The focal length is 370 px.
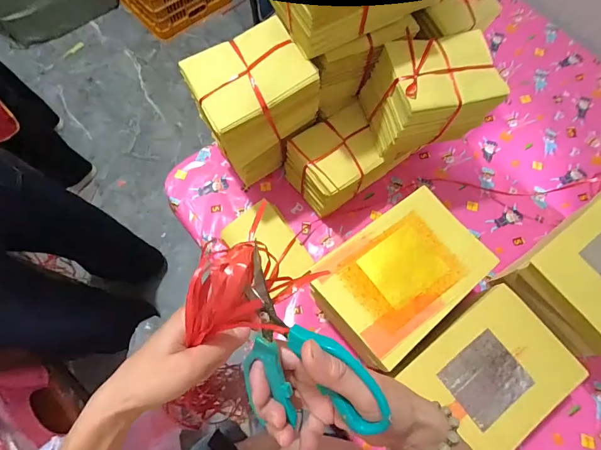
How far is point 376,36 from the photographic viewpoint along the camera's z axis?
54.5 cm

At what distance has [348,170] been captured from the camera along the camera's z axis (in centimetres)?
61.4

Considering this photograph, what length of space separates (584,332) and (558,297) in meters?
0.055

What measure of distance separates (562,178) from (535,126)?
0.134 metres

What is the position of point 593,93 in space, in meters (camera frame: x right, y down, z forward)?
(0.676, -0.304, 0.846)

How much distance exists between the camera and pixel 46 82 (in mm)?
1641

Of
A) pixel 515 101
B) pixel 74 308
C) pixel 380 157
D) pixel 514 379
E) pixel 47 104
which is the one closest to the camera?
pixel 514 379

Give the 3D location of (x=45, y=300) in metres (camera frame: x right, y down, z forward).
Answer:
(-0.704, 0.207, 1.014)

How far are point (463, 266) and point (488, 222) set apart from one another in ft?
0.830

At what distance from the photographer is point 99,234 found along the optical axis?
1.201 metres

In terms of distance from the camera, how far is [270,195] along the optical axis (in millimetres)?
723

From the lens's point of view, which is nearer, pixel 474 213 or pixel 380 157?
pixel 380 157

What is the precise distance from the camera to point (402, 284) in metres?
0.526

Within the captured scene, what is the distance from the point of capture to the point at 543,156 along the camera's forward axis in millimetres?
788

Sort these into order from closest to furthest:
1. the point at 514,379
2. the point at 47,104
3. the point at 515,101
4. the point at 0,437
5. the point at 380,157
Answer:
1. the point at 514,379
2. the point at 380,157
3. the point at 0,437
4. the point at 515,101
5. the point at 47,104

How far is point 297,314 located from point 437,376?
0.244 meters

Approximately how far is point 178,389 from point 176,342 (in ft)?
0.112

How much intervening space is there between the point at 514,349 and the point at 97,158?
63.30 inches

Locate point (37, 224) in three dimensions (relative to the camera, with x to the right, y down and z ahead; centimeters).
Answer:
(-76.5, -0.1, 106.8)

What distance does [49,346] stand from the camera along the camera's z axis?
3.324ft

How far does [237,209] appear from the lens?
2.337ft

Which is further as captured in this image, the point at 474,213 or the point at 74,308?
the point at 74,308

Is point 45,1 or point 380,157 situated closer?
point 380,157
